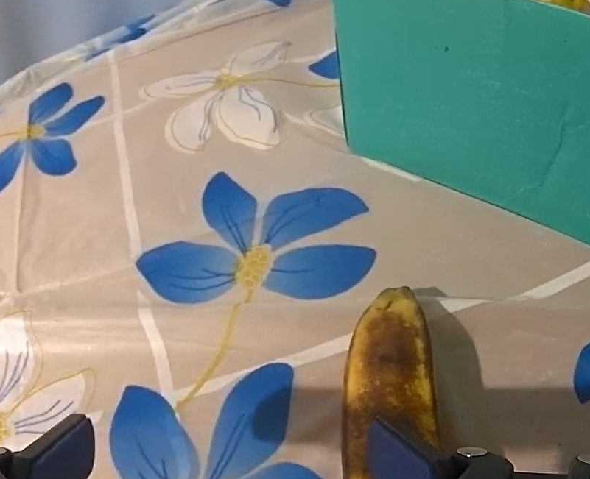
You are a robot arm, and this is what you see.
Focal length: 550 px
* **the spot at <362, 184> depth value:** 27.5 cm
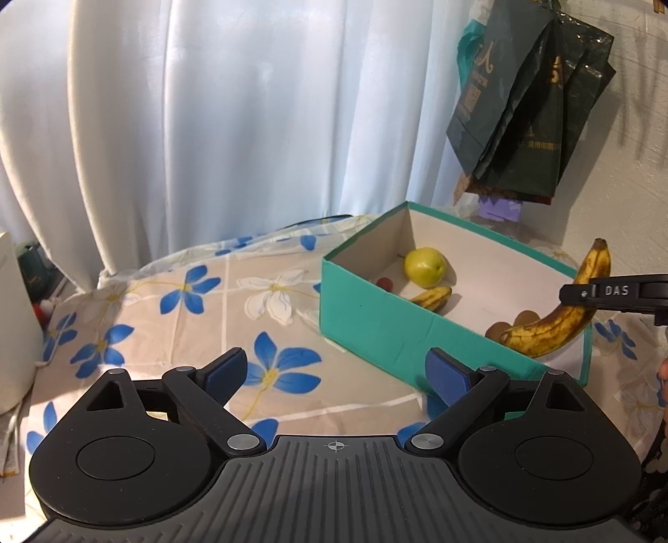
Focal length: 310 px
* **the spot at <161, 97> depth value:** 35.8 cm
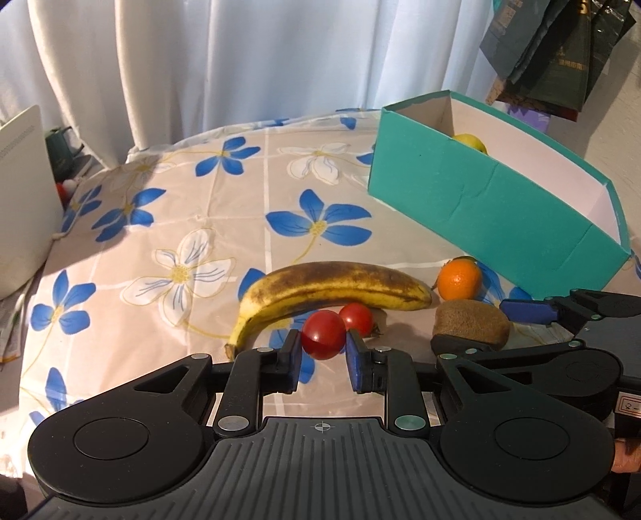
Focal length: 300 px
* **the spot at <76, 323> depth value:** 21.8 cm
